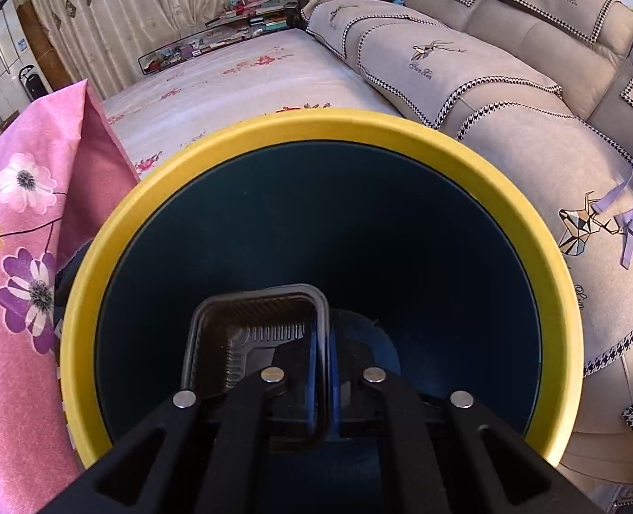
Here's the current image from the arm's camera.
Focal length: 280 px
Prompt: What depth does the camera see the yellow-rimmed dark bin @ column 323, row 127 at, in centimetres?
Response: About 14.0 centimetres.

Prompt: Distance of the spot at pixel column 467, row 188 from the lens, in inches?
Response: Its depth is about 4.7 inches.

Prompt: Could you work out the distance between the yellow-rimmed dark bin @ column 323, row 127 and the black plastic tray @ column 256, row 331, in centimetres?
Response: It comes to 11.5 centimetres.

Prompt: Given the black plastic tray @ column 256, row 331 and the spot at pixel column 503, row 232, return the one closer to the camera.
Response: Pretty sure it's the spot at pixel column 503, row 232.

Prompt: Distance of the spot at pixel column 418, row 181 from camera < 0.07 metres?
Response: no

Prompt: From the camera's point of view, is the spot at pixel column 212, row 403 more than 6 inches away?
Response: no

